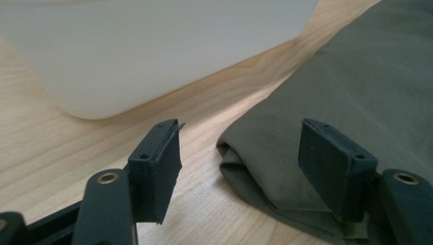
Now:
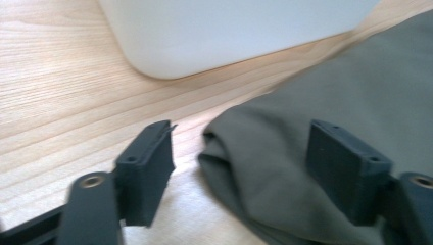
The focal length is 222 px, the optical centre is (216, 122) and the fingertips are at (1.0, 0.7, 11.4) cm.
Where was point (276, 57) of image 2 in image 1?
[220, 77]
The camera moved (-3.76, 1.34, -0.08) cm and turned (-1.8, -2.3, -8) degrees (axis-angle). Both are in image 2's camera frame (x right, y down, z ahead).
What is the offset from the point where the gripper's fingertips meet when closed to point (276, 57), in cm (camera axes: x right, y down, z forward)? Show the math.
In image 1: (220, 77)
Lens distortion: small
Corrected for the turn = (220, 77) rotated by (1.8, 2.3, 8) degrees = (236, 71)
Parallax in x = 236 - 276 = -40 px
Pixels from centre = 236 - 216 = 20 px
Depth = (focal length * move right - pixels from centre * move ahead) / parallax = (222 * (-3.76) - 20 * (-0.08)) / (-40) = (-834.72 - (-1.6)) / (-40) = -833.12 / (-40) = 20.8 cm
Right of the camera = (x - centre x) * depth / focal length = (276 - 216) * 20.8 / 222 = 5.6 cm
Down from the camera = (y - centre y) * depth / focal length = (57 - 122) * 20.8 / 222 = -6.1 cm
Offset = (right, down, depth) - fingertips = (5.6, -6.1, 20.8) - (1.0, 0.7, 11.4) = (4.6, -6.8, 9.4) cm
Between the fingers? no
